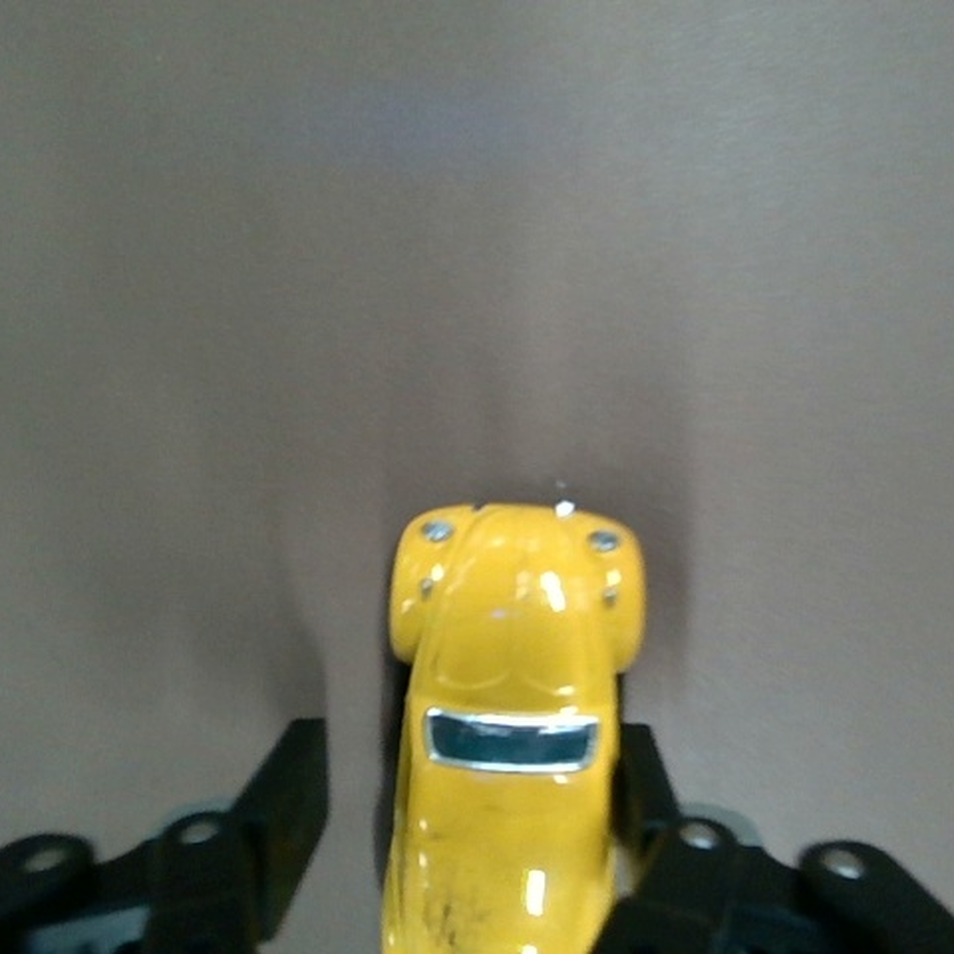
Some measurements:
Q1. How big is the sideways gap from the hand to the car at (511, 696), and which way?
A1. It comes to 8 millimeters to the right.

Q2. If I'm looking through this camera, how far away is the car at (511, 696)?
A2. Looks like 125 millimeters.

Q3. In the picture from the camera on the wrist, what's the up/down difference between the car at (511, 696) and the gripper's direction line?
A3. 29 millimeters up.

